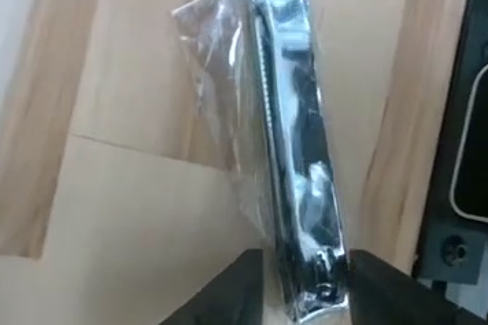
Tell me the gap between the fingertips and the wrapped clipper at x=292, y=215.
2.5 centimeters
